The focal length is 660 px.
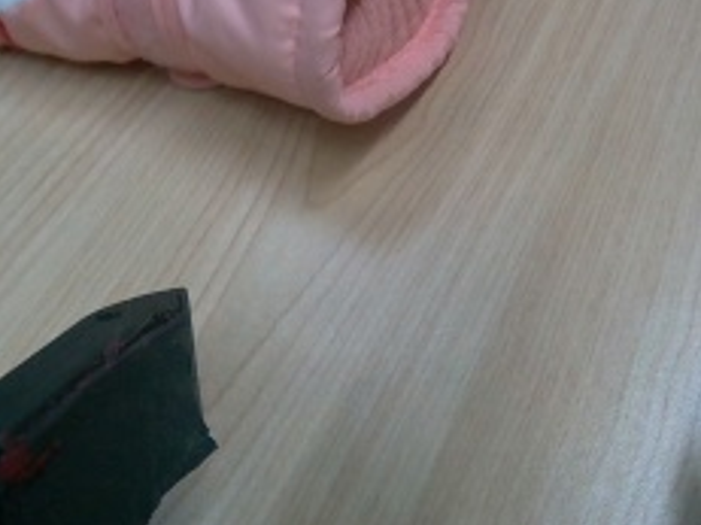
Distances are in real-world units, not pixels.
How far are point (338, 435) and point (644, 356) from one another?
5.8 centimetres

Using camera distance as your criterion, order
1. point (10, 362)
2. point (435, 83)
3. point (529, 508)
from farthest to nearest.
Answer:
point (435, 83)
point (10, 362)
point (529, 508)

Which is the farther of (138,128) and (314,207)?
(138,128)

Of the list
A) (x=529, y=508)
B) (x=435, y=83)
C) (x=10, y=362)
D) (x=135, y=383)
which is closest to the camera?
(x=135, y=383)

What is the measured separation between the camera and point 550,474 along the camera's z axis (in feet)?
0.349

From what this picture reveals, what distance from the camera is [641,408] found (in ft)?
0.360

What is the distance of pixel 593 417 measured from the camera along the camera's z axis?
11.0 cm

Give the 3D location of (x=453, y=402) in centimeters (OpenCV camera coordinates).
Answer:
(1.9, 2.5, 11.7)

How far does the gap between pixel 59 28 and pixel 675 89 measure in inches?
5.82

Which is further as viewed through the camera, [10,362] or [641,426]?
[10,362]

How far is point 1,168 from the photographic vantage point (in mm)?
169

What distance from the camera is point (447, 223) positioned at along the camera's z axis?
5.47 inches

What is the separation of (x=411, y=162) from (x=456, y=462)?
0.069 m

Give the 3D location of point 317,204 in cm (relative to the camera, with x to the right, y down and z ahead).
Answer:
(-0.7, -1.2, 14.8)

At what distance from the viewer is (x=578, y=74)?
157 millimetres

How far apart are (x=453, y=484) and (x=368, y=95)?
0.269ft

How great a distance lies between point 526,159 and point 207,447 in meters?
0.089

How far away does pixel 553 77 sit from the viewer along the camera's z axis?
15.8 centimetres

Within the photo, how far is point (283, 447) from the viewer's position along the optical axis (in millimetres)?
118

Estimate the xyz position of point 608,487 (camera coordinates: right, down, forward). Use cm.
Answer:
(4.3, 3.8, 10.4)

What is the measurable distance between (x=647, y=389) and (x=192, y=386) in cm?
7.7

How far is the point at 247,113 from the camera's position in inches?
6.58

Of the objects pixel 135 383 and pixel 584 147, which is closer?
pixel 135 383
